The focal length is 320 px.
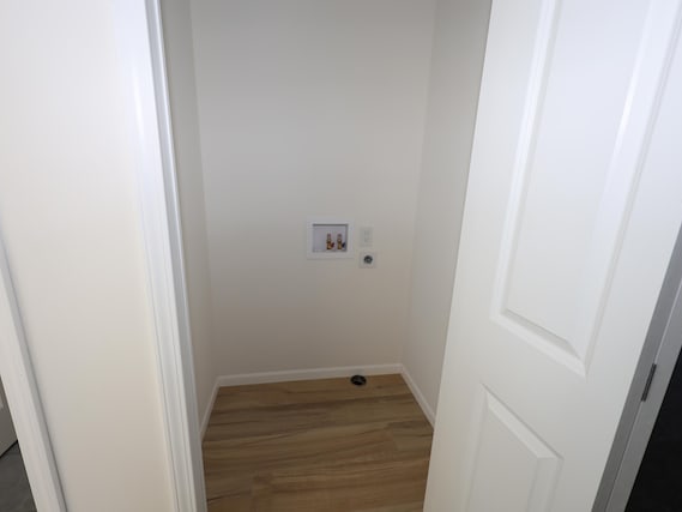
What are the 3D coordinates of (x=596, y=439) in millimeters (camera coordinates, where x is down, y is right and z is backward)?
(355, 494, -630)

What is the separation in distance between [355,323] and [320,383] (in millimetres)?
507

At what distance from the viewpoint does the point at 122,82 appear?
2.11ft

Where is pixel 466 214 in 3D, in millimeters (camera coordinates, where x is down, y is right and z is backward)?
(-127, 378, -971)

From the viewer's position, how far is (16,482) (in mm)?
1513

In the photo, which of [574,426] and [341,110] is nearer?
[574,426]

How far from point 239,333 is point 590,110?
83.2 inches

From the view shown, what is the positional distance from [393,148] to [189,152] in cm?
120

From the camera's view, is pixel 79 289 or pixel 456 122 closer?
pixel 79 289

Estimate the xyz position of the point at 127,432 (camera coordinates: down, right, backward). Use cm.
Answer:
(48, -58, -86)

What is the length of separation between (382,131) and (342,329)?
4.49ft

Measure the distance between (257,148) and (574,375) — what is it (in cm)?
181

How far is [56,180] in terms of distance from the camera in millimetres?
698

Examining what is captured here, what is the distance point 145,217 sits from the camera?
27.8 inches

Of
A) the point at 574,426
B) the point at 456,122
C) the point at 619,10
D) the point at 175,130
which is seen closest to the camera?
the point at 619,10

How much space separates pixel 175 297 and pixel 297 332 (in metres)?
1.56

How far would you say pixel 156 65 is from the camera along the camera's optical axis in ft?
2.17

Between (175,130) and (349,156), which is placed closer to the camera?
(175,130)

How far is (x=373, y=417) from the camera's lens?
2.03 m

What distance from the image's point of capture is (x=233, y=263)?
205 centimetres

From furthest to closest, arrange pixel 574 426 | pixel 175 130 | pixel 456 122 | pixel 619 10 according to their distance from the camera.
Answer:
pixel 456 122
pixel 175 130
pixel 574 426
pixel 619 10

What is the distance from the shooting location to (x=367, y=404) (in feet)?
7.03
